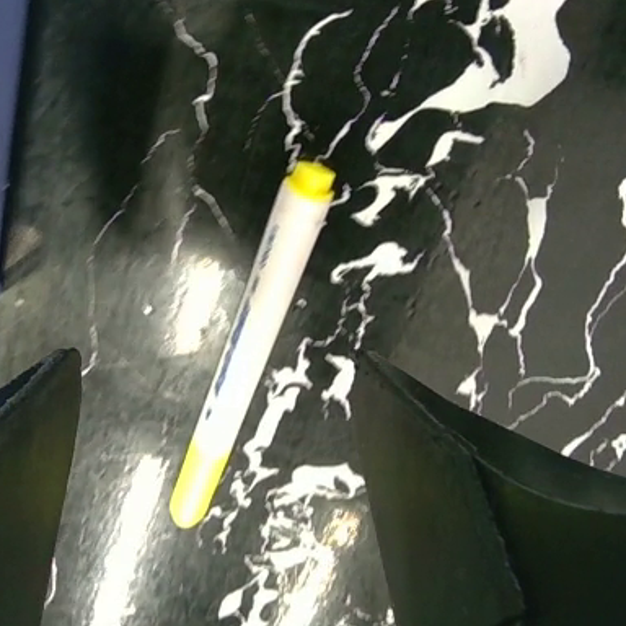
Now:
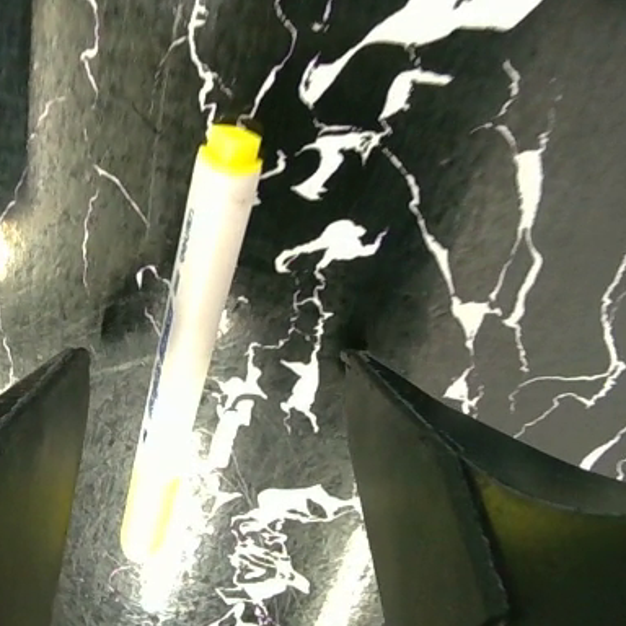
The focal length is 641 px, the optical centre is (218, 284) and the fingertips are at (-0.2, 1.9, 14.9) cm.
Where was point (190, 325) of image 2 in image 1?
[260, 320]
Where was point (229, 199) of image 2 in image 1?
[307, 220]
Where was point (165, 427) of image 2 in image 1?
[225, 408]
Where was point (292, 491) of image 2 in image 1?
[323, 469]
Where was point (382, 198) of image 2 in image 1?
[422, 227]
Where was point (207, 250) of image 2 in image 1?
[284, 259]
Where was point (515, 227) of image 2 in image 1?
[523, 256]
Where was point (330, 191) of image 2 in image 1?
[382, 219]
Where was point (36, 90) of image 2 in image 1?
[156, 124]
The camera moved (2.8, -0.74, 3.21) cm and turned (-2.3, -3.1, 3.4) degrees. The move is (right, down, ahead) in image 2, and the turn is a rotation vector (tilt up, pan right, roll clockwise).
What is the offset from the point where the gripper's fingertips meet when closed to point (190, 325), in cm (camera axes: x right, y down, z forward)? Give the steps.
Same point in image 1: (260, 320)
Lens distortion: small
Without the rotation = (260, 320) rotated by (2.3, 3.1, -3.4) degrees = (296, 291)
Parallax in x = 296 - 190 = 106 px
Pixels from centre = 296 - 218 = 78 px
Depth = (focal length × move right - pixels from centre × move ahead) / parallax = (641 × 2.8 - 78 × 3.21) / 106 = (1794.8 - 250.38) / 106 = 1544.42 / 106 = 14.6 cm
Right of the camera = (x - centre x) × depth / focal length = (190 - 218) × 14.6 / 641 = -0.6 cm
Down from the camera = (y - centre y) × depth / focal length = (325 - 284) × 14.6 / 641 = 0.9 cm
From the fingertips = (right, down, depth) - fingertips = (-0.6, 0.9, 14.6) - (-0.2, 1.9, 14.9) = (-0.4, -1.0, -0.3) cm
Is that point where the fingertips would close? maybe
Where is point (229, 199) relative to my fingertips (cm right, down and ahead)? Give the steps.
Same point in image 1: (307, 220)
Lens distortion: small
Without the rotation = (307, 220) rotated by (2.3, 3.1, -3.4) degrees = (338, 187)
Parallax in x = 338 - 229 = 109 px
Pixels from centre = 338 - 218 = 120 px
Depth = (focal length × move right - pixels from centre × move ahead) / parallax = (641 × 2.8 - 120 × 3.21) / 109 = (1794.8 - 385.2) / 109 = 1409.6 / 109 = 12.9 cm
Right of the camera = (x - centre x) × depth / focal length = (229 - 218) × 12.9 / 641 = 0.2 cm
Down from the camera = (y - centre y) × depth / focal length = (199 - 284) × 12.9 / 641 = -1.7 cm
From the fingertips = (right, down, depth) - fingertips = (0.2, -1.7, 12.9) - (-0.2, 1.9, 14.9) = (0.4, -3.6, -2.0) cm
Is that point where the fingertips would close? no
